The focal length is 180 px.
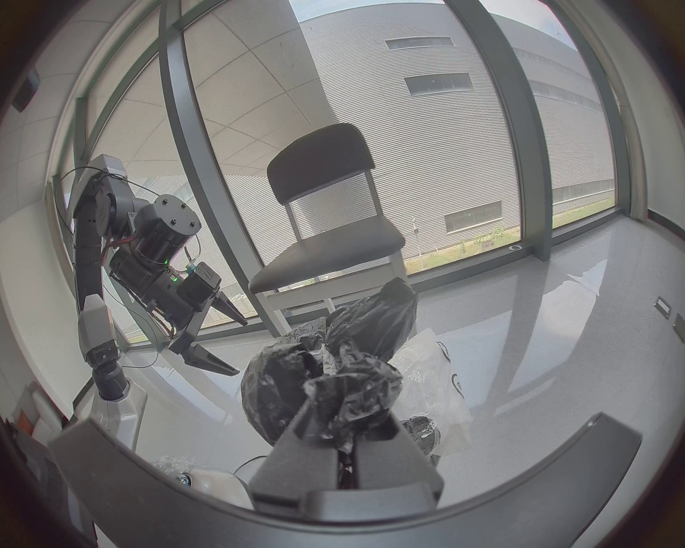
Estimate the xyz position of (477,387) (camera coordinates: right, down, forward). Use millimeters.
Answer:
(380, 318, 394)

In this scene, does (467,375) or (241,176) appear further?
(241,176)

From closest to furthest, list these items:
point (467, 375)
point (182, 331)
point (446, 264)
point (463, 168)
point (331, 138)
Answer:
point (182, 331) < point (467, 375) < point (331, 138) < point (463, 168) < point (446, 264)

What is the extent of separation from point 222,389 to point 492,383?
3.480 ft

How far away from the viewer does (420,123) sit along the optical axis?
62.2 centimetres

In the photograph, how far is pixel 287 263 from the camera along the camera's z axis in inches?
17.09

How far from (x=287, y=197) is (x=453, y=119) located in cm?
81.6

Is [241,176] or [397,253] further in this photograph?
[241,176]

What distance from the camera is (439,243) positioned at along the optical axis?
84.5cm

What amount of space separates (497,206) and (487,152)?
0.891ft

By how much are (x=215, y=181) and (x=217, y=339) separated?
0.996 meters

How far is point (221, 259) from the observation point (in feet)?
2.993

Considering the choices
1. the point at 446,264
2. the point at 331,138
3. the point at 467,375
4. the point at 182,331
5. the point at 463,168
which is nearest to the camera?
the point at 182,331

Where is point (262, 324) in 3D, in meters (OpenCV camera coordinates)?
(-0.461, 0.287, 0.999)

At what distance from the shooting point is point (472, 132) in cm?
60.1

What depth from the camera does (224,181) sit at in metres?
0.753

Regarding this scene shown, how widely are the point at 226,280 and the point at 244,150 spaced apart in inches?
27.57

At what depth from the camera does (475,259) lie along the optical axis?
0.820 m

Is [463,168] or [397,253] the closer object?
[397,253]

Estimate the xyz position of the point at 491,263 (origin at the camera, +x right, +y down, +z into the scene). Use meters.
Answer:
(0.757, -0.054, 0.773)

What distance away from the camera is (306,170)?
60.4 centimetres

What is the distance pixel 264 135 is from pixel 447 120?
82.7 cm

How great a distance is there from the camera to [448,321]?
65.0 cm
